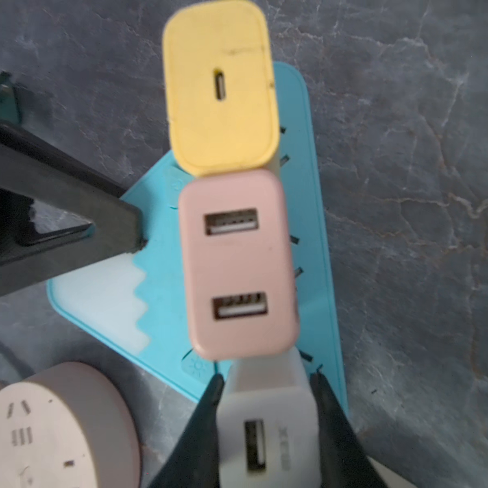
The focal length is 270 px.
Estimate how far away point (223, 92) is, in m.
0.07
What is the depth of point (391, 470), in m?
0.12
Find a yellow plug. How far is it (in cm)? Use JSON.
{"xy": [220, 85], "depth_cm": 7.0}
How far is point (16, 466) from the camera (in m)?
0.15
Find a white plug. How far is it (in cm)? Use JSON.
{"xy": [266, 412], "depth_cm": 6.4}
